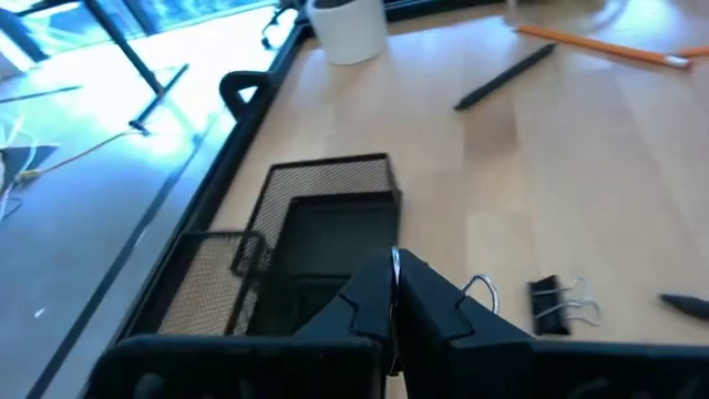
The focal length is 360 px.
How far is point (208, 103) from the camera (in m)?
2.32
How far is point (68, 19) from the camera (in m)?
3.23
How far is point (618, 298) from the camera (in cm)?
21.7
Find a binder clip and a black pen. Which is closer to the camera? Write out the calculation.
Binder clip: pixel (550, 316), depth ≈ 21.3 cm
Black pen: pixel (489, 88), depth ≈ 36.9 cm
Compare the depths: 21.3 < 36.9
Closer: binder clip
